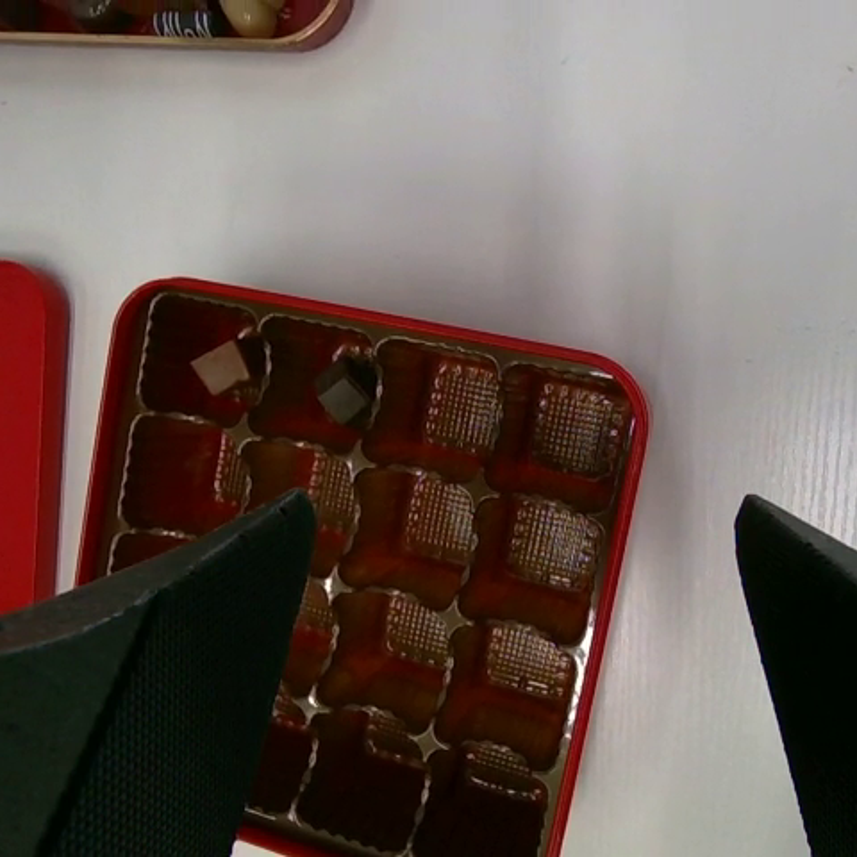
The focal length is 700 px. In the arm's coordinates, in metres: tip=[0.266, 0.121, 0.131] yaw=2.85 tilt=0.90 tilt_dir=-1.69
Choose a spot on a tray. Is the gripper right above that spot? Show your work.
Tray: pixel (466, 463)
Going straight down, the gripper lands at: (586, 480)
Gap right in the picture ≈ -0.041 m
Gap up in the picture ≈ 0.007 m
Picture right, in the arm's axes = (cos(yaw), sin(yaw)) = (cos(2.85), sin(2.85)) = (-0.958, 0.287)
Picture up, in the arm's axes = (-sin(yaw), cos(yaw)) = (-0.287, -0.958)
Move = gap right × picture right + gap up × picture up = -0.041 × (-0.958, 0.287) + 0.007 × (-0.287, -0.958) = (0.037, -0.018) m
Target = tip + move = (0.266, 0.121) + (0.037, -0.018) = (0.303, 0.103) m
Length of the move = √(0.037² + (-0.018)²) = 0.041 m
Lined up (within 0.02 m)? 0.041 ≥ 0.02, so no
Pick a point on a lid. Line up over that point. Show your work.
Lid: pixel (15, 311)
Going straight down, the gripper lands at: (586, 480)
Gap right in the picture ≈ -0.248 m
Gap up in the picture ≈ 0.069 m
Picture right, in the arm's axes = (cos(yaw), sin(yaw)) = (cos(2.85), sin(2.85)) = (-0.958, 0.287)
Picture up, in the arm's axes = (-sin(yaw), cos(yaw)) = (-0.287, -0.958)
Move = gap right × picture right + gap up × picture up = -0.248 × (-0.958, 0.287) + 0.069 × (-0.287, -0.958) = (0.218, -0.137) m
Target = tip + move = (0.266, 0.121) + (0.218, -0.137) = (0.484, -0.016) m
Length of the move = √(0.218² + (-0.137)²) = 0.257 m
Lined up before moving (within 0.02 m)? 0.257 ≥ 0.02, so no
